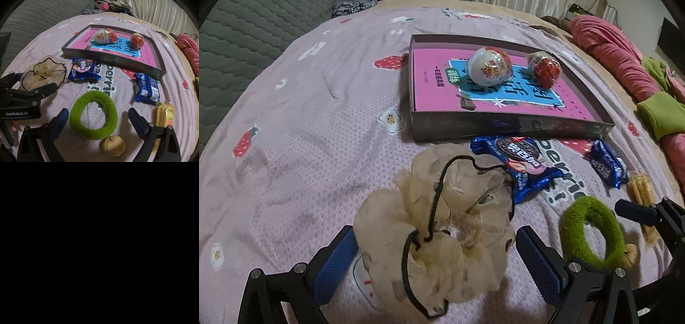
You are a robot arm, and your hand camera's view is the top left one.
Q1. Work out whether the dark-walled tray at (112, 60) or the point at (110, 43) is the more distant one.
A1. the point at (110, 43)

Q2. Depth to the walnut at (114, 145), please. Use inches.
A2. around 3.1 inches

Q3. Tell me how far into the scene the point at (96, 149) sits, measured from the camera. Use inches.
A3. around 3.5 inches

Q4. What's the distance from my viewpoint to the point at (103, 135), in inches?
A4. around 3.6 inches

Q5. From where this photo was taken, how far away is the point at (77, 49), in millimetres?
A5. around 175 millimetres

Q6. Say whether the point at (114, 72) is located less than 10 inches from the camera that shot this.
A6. yes

